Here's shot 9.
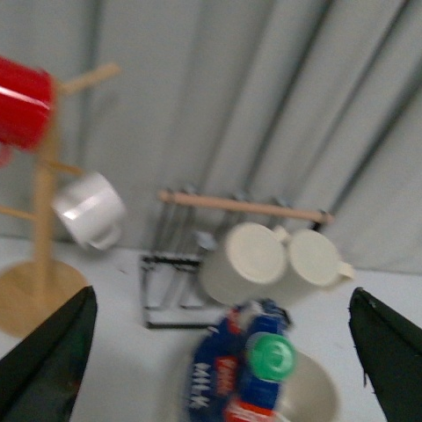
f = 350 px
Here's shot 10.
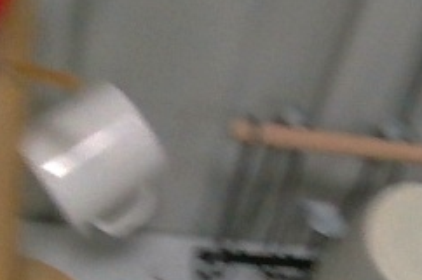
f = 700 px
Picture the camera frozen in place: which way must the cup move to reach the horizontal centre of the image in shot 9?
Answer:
Right
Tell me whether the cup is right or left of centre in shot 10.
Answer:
Left
